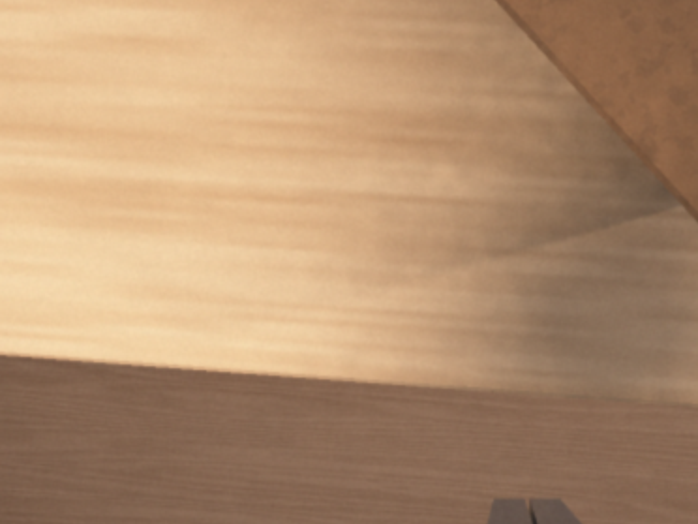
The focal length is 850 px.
**Question:** How far is point (659, 489) from me, looking through this camera? Answer in cm. Digits only.
**Answer:** 118

**Question:** Depth of point (464, 154) from the viewer? Answer in cm. Digits only.
**Answer:** 17

**Question:** what depth is point (353, 292) at
Answer in cm. Digits only.
**Answer:** 19

**Question:** Compute the depth of point (59, 477) in camera coordinates. Answer in cm. Digits only.
**Answer:** 133

